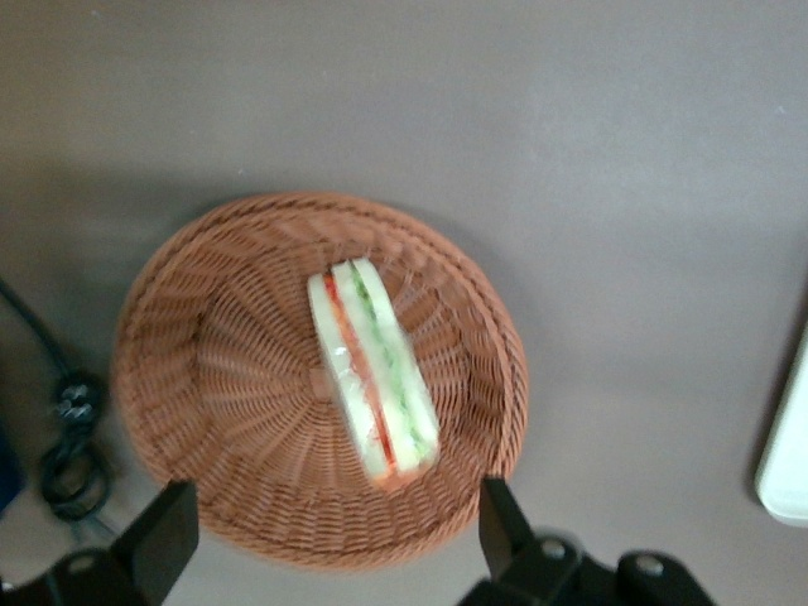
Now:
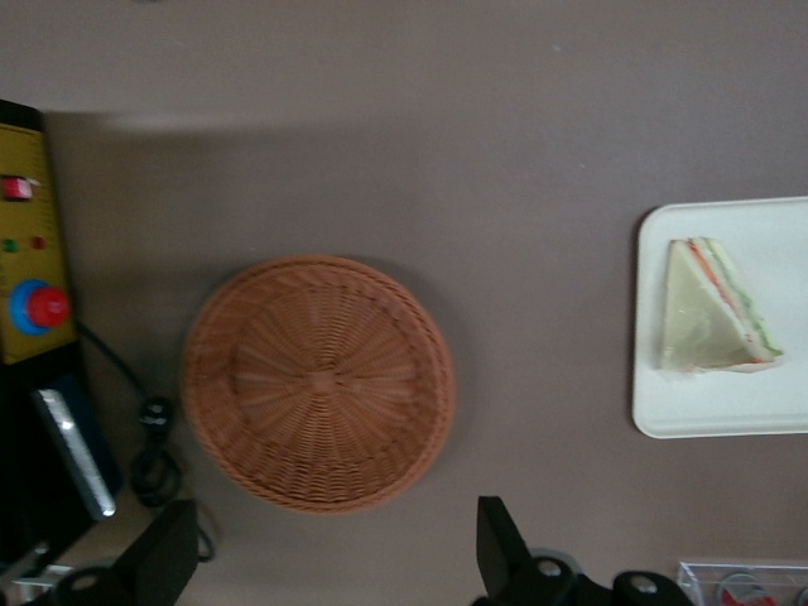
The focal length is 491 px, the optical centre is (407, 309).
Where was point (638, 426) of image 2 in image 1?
[762, 499]
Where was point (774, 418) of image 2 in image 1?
out of view
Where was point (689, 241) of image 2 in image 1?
out of view
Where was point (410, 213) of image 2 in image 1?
[496, 149]
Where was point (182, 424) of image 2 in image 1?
[116, 415]
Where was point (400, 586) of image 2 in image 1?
out of view
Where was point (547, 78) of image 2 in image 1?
out of view
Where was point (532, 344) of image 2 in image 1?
[638, 367]
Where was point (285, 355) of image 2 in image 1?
[276, 338]
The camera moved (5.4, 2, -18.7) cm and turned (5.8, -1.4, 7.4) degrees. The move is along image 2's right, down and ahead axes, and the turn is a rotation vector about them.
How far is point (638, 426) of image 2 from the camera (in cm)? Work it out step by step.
Same point in image 1: (762, 499)
Lens distortion: small
Without the rotation = (762, 499) rotated by (-5.8, 1.4, -7.4) degrees = (822, 511)
Shift in x = 822 - 638 = 184 px
Pixels from centre = 822 - 407 = 415 px
Depth = (focal length * move right - pixels from centre * move ahead) / shift = (491 * 5.4 - 415 * (-18.7)) / 184 = (2651.4 - (-7760.5)) / 184 = 10411.9 / 184 = 56.6 cm
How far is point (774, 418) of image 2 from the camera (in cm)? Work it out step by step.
Same point in image 1: out of view, so can't triangulate
Depth: about 55.9 cm
